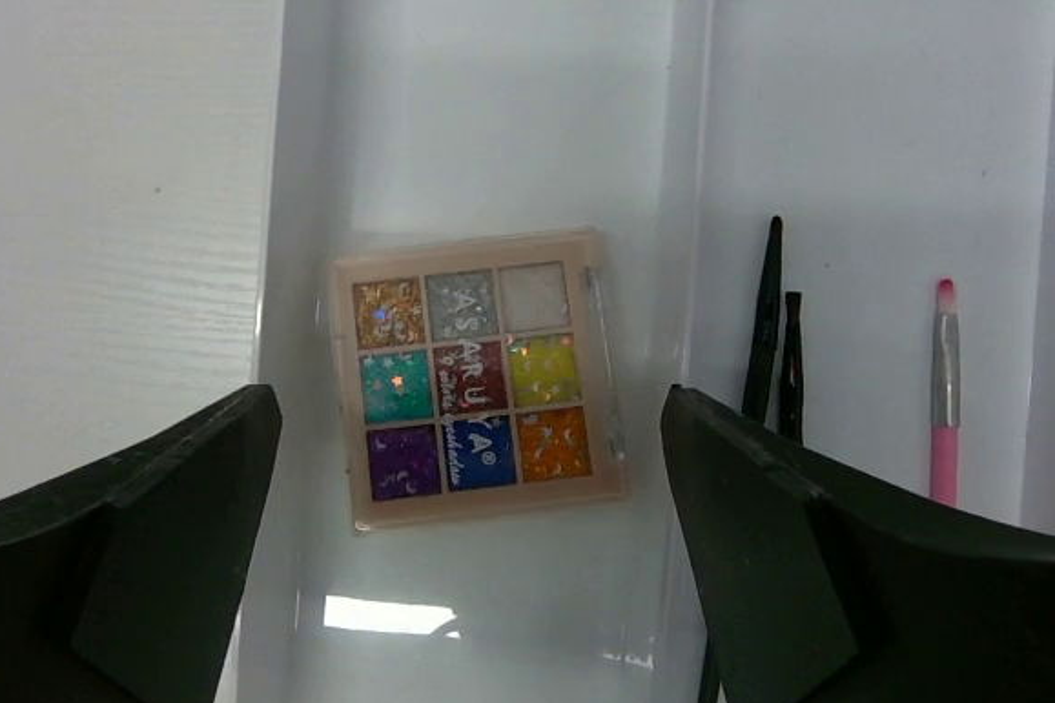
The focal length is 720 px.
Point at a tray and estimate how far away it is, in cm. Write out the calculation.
Position in the image: (372, 616)
Opposite edges: (263, 304), (1037, 304)
Span in the image = 1037 - 263 = 774 px
Real span: about 20.6 cm
Distance from the camera = focal length * real span / span in the image = 720 * 20.6 / 774 = 19.2 cm
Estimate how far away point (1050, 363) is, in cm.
18.6
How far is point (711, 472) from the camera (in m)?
0.12
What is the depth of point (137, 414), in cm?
20.4
